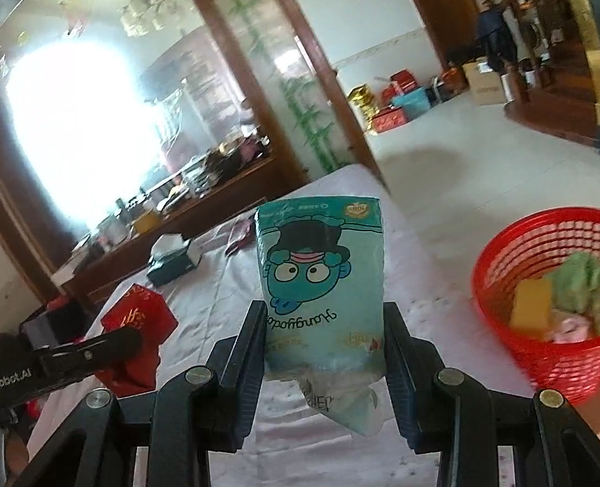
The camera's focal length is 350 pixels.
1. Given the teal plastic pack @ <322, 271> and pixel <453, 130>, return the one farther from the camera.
pixel <453, 130>
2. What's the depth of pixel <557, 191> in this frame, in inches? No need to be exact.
59
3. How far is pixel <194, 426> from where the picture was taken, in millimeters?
70
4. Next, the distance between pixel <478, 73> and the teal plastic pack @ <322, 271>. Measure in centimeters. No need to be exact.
373
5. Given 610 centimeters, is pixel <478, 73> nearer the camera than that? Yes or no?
Yes
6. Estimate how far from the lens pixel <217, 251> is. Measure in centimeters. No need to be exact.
89
